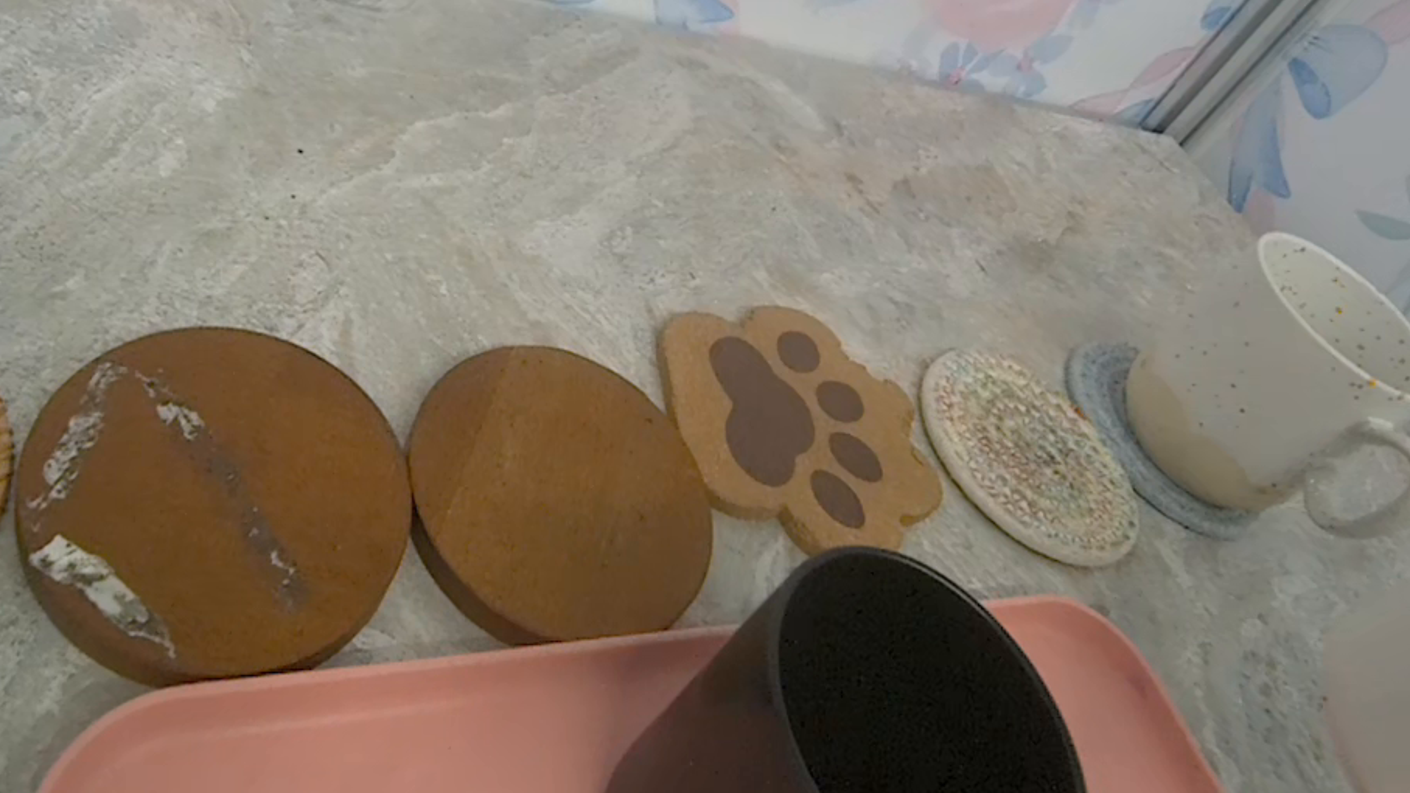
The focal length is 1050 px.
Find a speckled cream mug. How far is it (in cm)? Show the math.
Location: (1263, 373)
Edge pixels: (1209, 501), (1401, 313)
Apparent size = sqrt((1401 - 1209)^2 + (501 - 313)^2) = 269 px
Physical size: about 12.0 cm
Distance from the camera = focal length * physical size / apparent size = 1050 * 12.0 / 269 = 46.8 cm
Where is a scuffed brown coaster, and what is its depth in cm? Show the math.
Location: (212, 499)
Edge pixels: (15, 526), (409, 479)
Apparent size = sqrt((409 - 15)^2 + (526 - 479)^2) = 397 px
Physical size: about 10.8 cm
Distance from the camera = focal length * physical size / apparent size = 1050 * 10.8 / 397 = 28.6 cm
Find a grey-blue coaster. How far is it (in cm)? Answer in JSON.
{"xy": [1101, 398], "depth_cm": 51.9}
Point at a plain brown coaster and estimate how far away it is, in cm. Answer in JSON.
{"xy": [557, 495], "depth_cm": 34.4}
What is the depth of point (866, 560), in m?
0.257
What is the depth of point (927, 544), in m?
0.413
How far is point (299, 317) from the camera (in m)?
0.367
